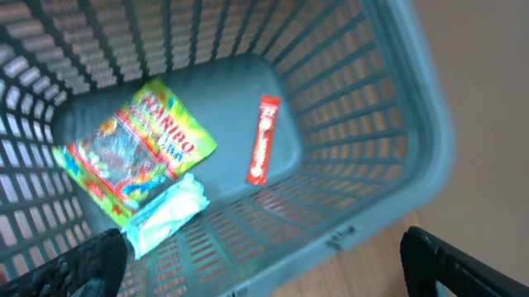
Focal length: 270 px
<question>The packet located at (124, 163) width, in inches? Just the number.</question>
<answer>4.9</answer>
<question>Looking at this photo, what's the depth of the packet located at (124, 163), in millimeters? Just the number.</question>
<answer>364</answer>
